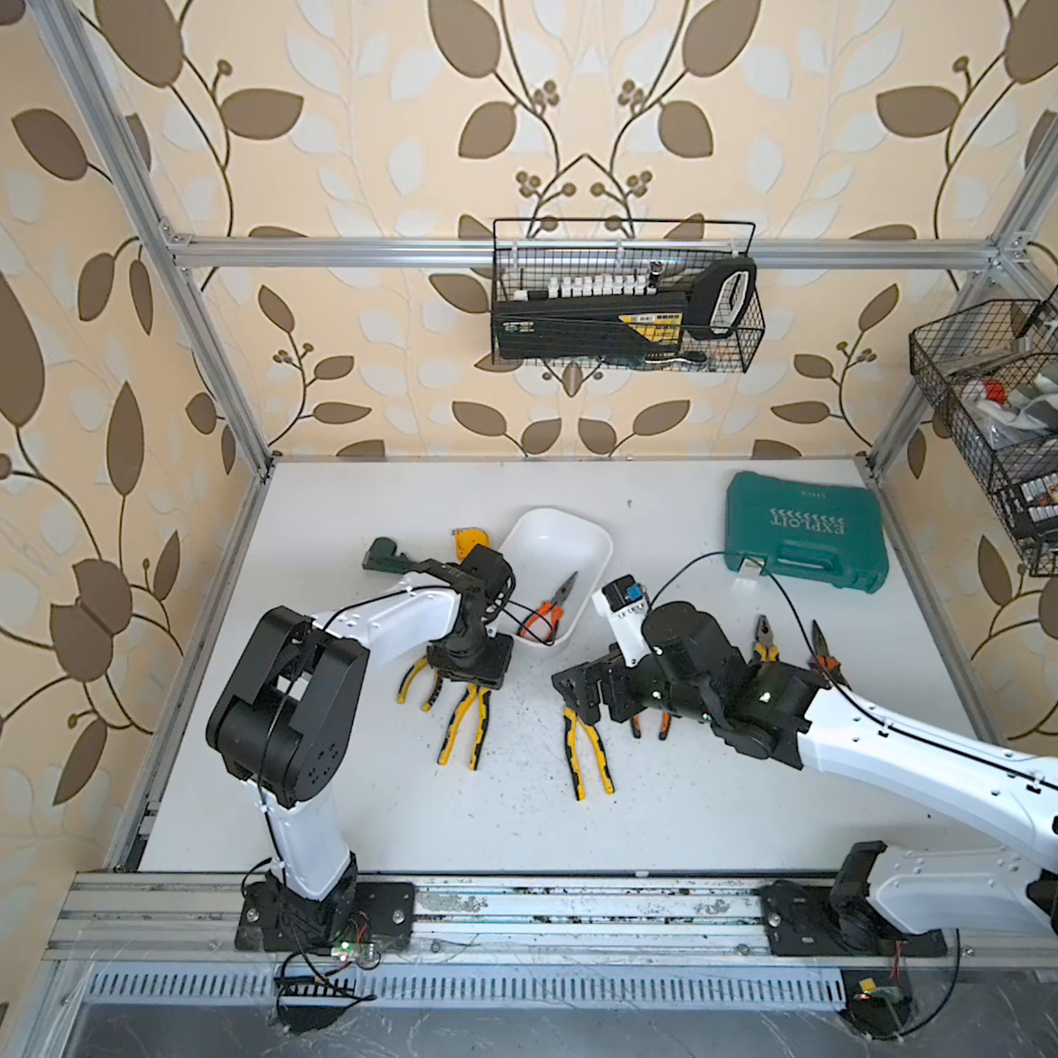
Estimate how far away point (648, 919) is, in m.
0.767
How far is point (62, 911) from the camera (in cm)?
76.5
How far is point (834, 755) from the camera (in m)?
0.525
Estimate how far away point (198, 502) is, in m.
1.075
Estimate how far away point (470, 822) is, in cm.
83.2
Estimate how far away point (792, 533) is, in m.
1.065
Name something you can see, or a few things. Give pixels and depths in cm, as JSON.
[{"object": "black yellow tool in basket", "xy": [668, 311], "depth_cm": 82.2}, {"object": "aluminium frame post", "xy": [265, 453], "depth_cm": 125.1}]
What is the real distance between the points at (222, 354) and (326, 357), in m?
0.170
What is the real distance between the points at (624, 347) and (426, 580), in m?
0.424
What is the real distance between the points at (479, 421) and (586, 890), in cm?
77.3
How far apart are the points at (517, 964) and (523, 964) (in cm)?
0.7
